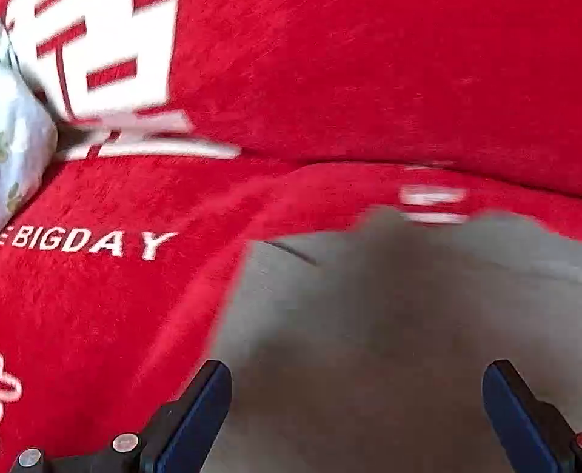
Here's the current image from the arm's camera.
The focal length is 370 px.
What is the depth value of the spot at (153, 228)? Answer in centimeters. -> 28.9 centimeters.
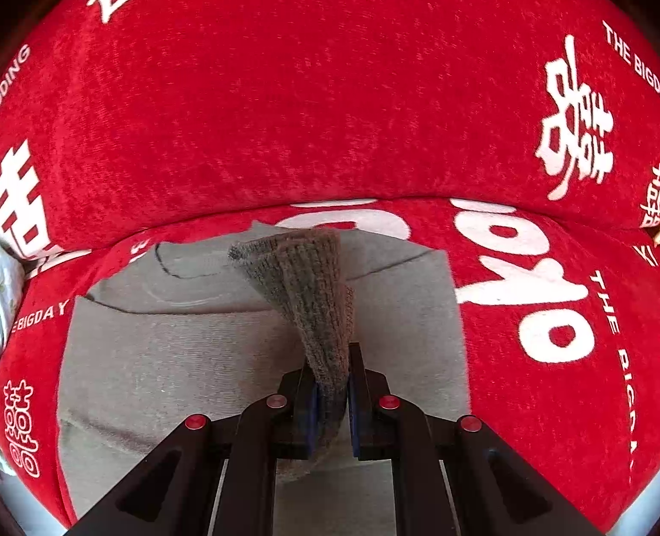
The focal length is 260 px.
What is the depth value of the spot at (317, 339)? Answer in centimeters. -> 8.9 centimeters.
